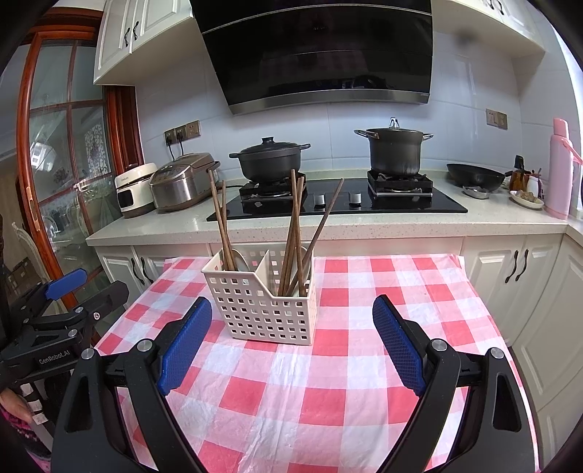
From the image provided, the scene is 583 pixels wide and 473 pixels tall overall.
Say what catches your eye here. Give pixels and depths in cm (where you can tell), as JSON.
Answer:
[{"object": "cream perforated utensil holder", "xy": [264, 309], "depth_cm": 30.6}, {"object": "pink flask", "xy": [561, 171]}, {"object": "kitchen counter", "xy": [327, 227]}, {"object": "red-checked table", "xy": [327, 382], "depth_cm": 26.4}, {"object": "pale spoon", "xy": [308, 265], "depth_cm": 32.5}, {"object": "wok", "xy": [475, 176], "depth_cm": 67.7}]

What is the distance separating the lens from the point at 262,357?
0.32m

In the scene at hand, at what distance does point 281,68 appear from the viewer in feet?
2.32

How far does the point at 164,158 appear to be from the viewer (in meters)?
1.15

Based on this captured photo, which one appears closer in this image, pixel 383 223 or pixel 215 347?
pixel 215 347

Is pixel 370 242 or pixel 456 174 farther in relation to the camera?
pixel 456 174

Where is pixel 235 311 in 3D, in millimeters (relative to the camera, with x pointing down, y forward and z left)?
(108, 320, 86)

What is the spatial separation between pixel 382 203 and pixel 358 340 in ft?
1.40

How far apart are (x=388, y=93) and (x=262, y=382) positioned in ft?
3.44

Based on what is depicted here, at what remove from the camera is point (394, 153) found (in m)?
0.63

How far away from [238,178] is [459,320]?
3.680 feet

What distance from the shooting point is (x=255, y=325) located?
1.068 feet

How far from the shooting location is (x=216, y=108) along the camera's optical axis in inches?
38.44

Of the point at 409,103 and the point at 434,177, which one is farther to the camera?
the point at 434,177

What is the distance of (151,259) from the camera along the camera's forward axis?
0.73 meters

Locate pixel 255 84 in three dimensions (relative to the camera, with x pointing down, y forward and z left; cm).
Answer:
(-65.8, 77.1, 15.5)

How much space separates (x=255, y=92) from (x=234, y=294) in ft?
2.88

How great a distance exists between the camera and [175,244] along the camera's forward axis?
65.7 centimetres
